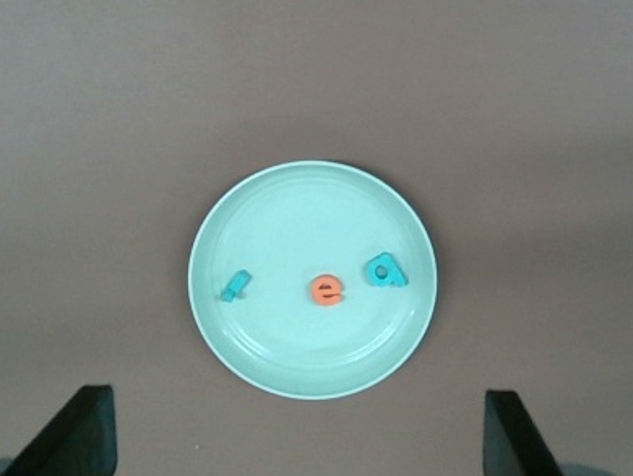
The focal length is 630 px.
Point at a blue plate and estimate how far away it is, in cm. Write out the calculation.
Pixel: (304, 221)
Opposite edges: (189, 280), (435, 280)
Span in pixels = 435 - 189 = 246 px
Actual span ≈ 19.8 cm
Distance = focal length * actual span / span in pixels = 630 * 19.8 / 246 = 50.7 cm
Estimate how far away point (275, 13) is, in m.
0.491
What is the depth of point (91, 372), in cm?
54.1
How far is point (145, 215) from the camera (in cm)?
51.8
